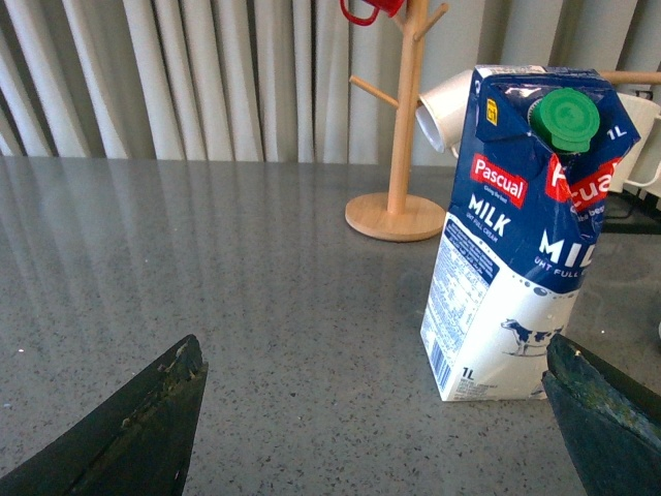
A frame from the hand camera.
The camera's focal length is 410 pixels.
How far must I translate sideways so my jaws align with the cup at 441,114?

It comes to 4.3 in to the right.

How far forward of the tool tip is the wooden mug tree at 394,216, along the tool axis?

About 15.2 in.

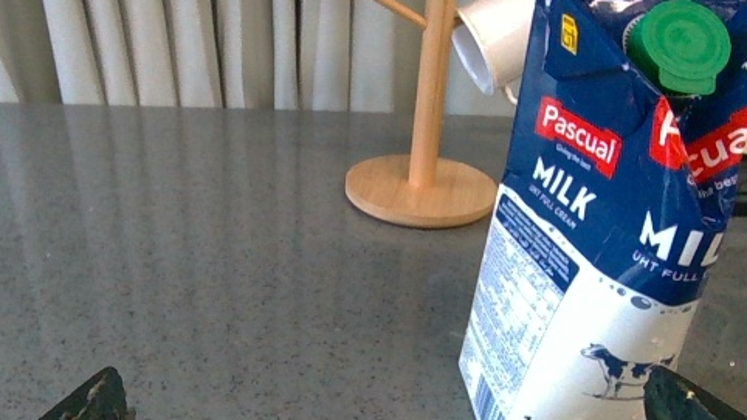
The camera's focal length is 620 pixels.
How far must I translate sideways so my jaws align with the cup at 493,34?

It comes to 4.5 in to the right.

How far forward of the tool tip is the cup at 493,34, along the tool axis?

About 14.7 in.

